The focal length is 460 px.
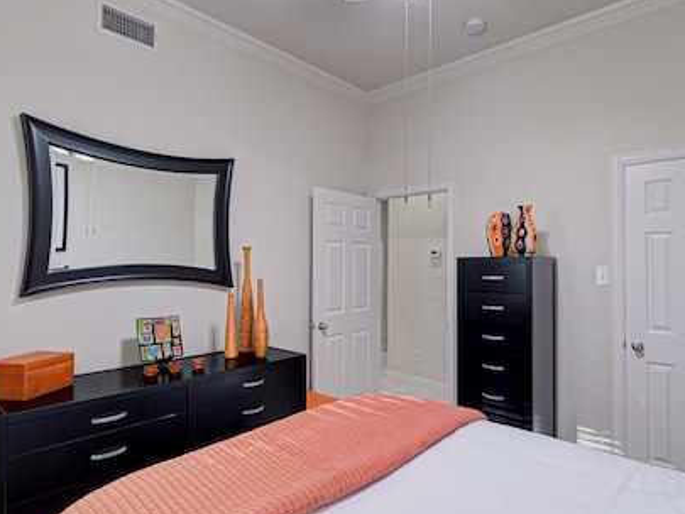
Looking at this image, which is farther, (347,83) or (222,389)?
(347,83)

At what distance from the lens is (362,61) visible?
3.53 metres

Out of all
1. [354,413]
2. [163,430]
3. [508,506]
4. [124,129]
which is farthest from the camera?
[124,129]

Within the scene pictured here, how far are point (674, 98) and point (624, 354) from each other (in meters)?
1.51

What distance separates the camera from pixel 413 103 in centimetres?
382

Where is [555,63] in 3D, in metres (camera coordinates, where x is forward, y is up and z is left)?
(2.99, 1.30, -1.44)

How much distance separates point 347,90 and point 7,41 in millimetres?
2326

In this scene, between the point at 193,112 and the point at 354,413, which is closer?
the point at 354,413

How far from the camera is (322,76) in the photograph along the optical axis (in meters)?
3.76

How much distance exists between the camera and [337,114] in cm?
394

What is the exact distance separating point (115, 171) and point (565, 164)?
2.72m

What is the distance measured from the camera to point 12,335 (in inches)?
92.1

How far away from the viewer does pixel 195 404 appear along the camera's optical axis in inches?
93.7

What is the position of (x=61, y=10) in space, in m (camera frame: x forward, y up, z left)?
(2.53, 1.25, 1.41)

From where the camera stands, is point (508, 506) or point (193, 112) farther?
point (193, 112)

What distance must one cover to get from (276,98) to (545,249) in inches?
86.8

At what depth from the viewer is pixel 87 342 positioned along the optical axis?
8.39ft

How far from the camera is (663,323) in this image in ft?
8.12

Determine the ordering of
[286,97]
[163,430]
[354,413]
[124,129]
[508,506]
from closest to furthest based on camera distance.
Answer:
[508,506], [354,413], [163,430], [124,129], [286,97]

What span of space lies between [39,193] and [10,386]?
903 millimetres

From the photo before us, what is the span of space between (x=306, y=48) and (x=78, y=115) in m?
1.57

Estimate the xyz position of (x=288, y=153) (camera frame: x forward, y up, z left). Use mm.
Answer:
(3552, 781, 385)

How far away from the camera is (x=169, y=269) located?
2.86 meters
